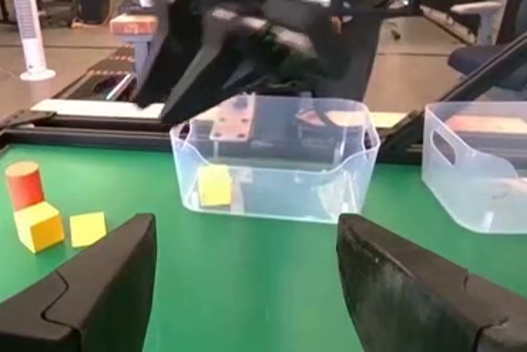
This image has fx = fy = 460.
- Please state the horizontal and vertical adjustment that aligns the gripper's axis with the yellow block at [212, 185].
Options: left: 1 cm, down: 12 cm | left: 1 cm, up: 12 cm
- left: 1 cm, down: 12 cm
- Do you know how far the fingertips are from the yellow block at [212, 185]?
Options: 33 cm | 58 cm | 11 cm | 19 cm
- 33 cm
